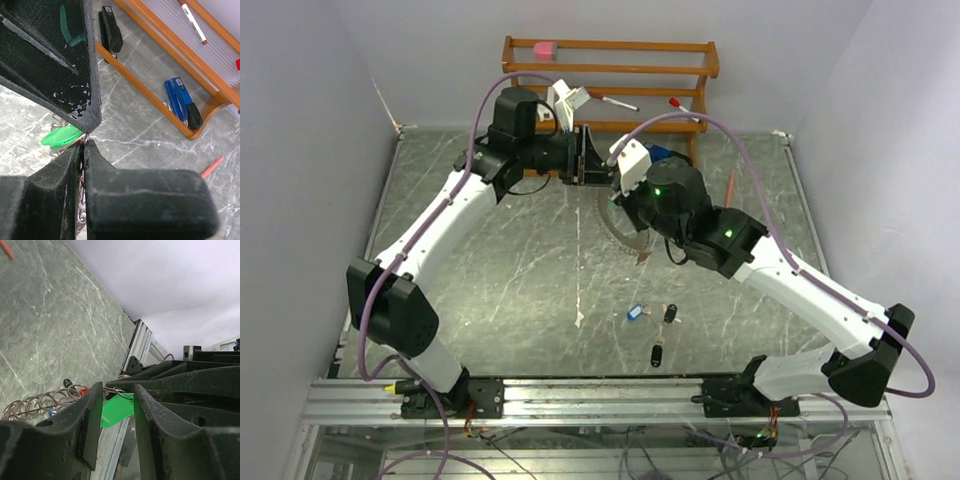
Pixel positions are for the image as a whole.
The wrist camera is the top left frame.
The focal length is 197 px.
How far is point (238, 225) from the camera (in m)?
0.514
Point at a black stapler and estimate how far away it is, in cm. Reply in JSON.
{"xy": [110, 30], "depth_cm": 48.7}
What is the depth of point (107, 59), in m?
0.515
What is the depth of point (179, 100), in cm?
52.4
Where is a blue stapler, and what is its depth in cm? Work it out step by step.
Position in the image: (180, 100)
Edge pixels: (168, 80), (195, 128)
Span in the image = sqrt((195 - 168)**2 + (128 - 80)**2) = 55 px
Physical span ~ 14.8 cm
Distance = focal length * physical span / span in the image = 197 * 14.8 / 55 = 53.0 cm
